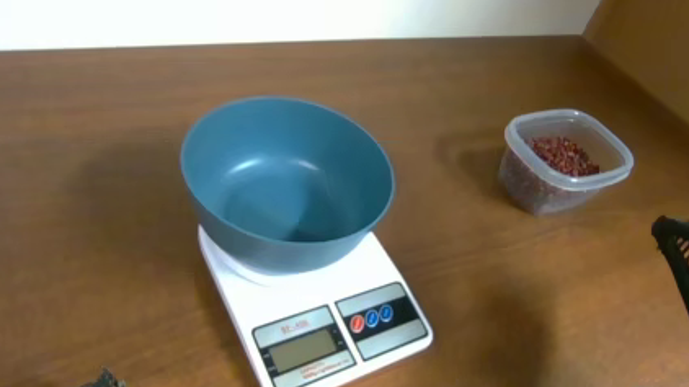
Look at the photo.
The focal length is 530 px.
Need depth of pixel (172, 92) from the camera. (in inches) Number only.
24.4
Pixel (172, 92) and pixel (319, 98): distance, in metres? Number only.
0.174
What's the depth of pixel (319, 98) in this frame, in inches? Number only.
26.8
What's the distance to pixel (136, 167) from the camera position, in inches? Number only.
20.7
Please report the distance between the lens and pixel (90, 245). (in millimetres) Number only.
451
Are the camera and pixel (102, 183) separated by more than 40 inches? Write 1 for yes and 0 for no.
0
